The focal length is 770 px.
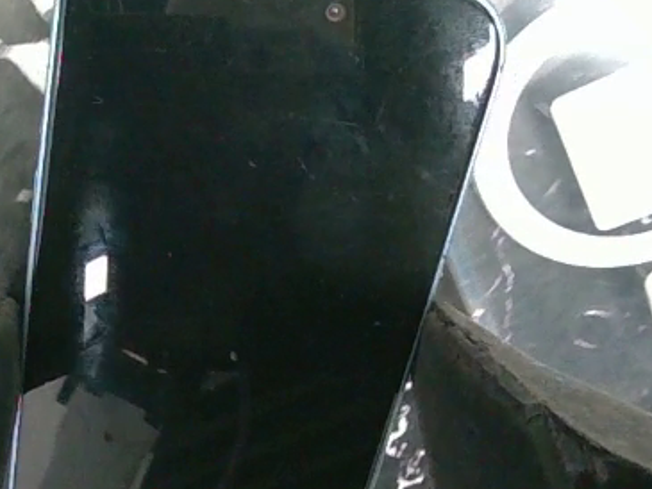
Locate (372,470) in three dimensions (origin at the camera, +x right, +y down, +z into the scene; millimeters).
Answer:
(8, 43, 151)

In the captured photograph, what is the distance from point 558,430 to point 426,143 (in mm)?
55

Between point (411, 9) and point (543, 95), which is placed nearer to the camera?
point (411, 9)

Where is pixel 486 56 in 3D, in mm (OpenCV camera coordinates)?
(25, -30, 125)

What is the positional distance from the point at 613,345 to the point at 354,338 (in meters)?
0.072

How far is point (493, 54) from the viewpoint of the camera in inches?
4.93

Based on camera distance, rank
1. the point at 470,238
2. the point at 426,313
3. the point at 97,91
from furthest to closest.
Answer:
1. the point at 470,238
2. the point at 426,313
3. the point at 97,91

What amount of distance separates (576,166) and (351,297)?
0.190 ft

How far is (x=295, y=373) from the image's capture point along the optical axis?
14.2 centimetres

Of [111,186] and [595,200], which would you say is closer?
[111,186]

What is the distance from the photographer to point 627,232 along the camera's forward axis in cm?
17.1

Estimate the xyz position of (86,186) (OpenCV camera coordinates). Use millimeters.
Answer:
(-40, -10, 125)

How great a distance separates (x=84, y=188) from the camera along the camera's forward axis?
0.411 feet

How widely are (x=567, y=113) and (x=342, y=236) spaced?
0.056 m

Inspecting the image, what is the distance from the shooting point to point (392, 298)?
0.139 metres

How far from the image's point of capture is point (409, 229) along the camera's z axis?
13.4 cm

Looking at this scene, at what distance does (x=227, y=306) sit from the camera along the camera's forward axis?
0.445 ft

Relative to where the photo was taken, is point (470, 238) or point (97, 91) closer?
point (97, 91)

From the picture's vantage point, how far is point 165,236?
0.130 meters

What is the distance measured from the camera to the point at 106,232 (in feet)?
0.421

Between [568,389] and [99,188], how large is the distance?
77 millimetres

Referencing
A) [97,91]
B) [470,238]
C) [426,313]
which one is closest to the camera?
[97,91]
